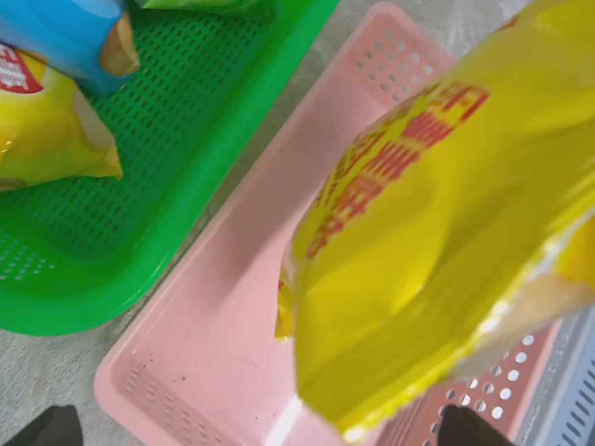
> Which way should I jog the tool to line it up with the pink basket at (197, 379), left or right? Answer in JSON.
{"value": "left"}
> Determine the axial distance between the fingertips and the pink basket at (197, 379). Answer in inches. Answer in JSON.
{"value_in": 5.7}
